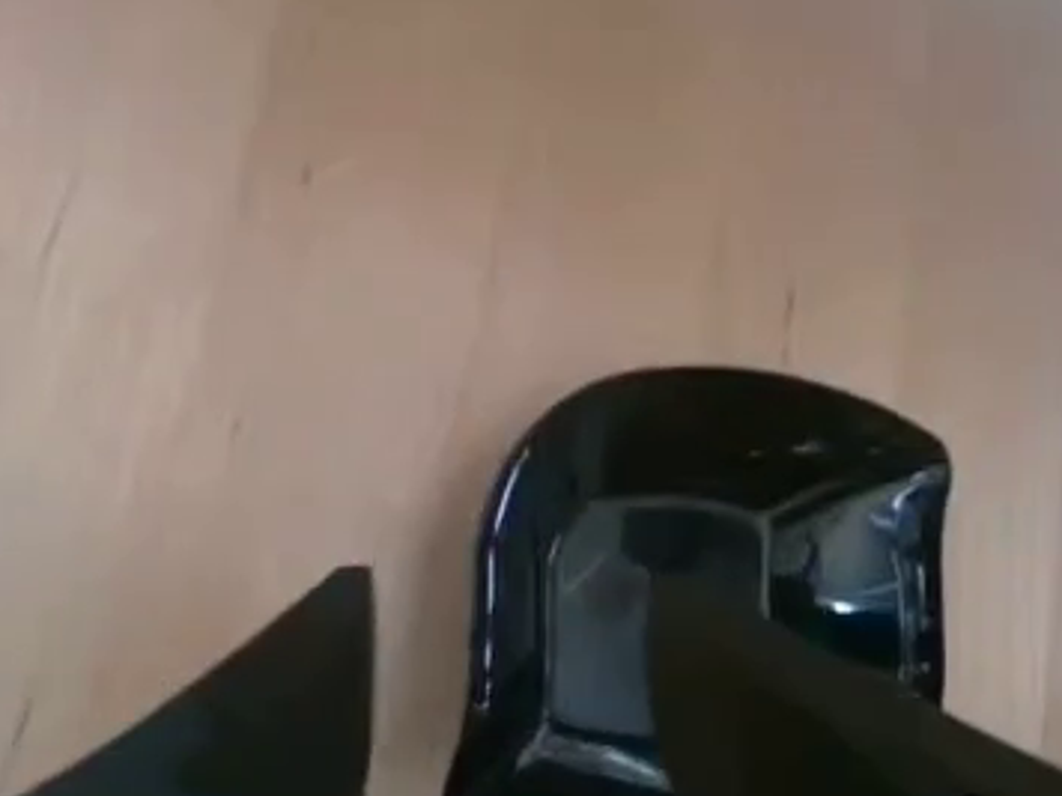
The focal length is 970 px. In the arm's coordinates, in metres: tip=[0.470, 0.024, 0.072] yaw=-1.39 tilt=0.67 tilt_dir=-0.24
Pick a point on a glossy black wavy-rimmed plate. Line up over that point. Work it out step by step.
Glossy black wavy-rimmed plate: pixel (735, 475)
Going straight down, the gripper lands at: (366, 655)
Error right in the picture ≈ 0.051 m
Error up in the picture ≈ 0.027 m
Picture right, in the arm's axes = (cos(yaw), sin(yaw)) = (cos(-1.39), sin(-1.39)) = (0.180, -0.984)
Picture up, in the arm's axes = (-sin(yaw), cos(yaw)) = (0.984, 0.180)
Move = error right × picture right + error up × picture up = 0.051 × (0.180, -0.984) + 0.027 × (0.984, 0.180) = (0.036, -0.045) m
Target = tip + move = (0.470, 0.024) + (0.036, -0.045) = (0.506, -0.021) m
Distance to move = √(0.036² + (-0.045)²) = 0.058 m
Lined up before moving (within 0.02 m)? 0.058 ≥ 0.02, so no
